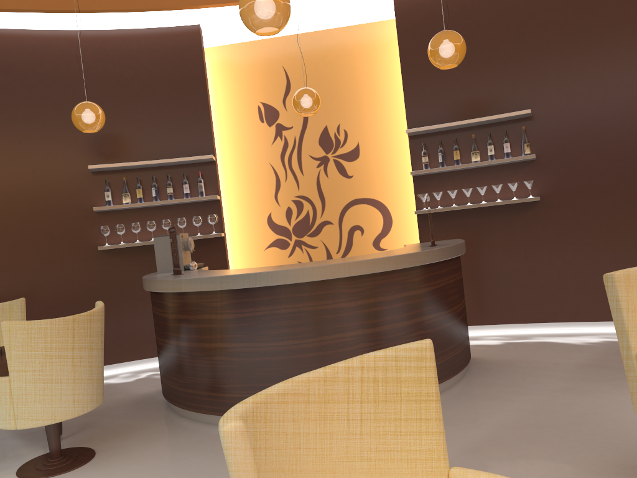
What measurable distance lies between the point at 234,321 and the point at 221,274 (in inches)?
14.2

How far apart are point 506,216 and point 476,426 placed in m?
2.92

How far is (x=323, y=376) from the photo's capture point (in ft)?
4.73

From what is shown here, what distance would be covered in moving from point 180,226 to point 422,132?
2.85 metres

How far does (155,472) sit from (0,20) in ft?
16.5

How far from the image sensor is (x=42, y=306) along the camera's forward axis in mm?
5879

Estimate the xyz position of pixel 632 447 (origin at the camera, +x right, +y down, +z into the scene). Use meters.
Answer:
(1.68, 1.11, 2.95)

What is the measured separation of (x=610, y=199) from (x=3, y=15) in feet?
21.0

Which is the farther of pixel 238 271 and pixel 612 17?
pixel 612 17

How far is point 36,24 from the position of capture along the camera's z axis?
5976mm

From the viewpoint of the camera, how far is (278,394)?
1.32 m

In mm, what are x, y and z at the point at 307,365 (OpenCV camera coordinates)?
(-74, 862, 3775)

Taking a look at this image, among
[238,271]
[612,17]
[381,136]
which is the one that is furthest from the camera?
[381,136]

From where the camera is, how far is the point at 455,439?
332 centimetres

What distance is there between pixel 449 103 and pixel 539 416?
11.7ft

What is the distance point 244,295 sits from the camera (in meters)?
3.82

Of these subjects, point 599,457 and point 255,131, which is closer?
point 599,457

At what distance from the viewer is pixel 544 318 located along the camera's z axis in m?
5.75

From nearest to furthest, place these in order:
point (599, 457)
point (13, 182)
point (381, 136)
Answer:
point (599, 457), point (13, 182), point (381, 136)

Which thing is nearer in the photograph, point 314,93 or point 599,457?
point 599,457

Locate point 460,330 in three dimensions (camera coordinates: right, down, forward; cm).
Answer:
(115, 74, 446)

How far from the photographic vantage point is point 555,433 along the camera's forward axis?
10.6ft

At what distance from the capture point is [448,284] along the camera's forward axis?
4327 millimetres
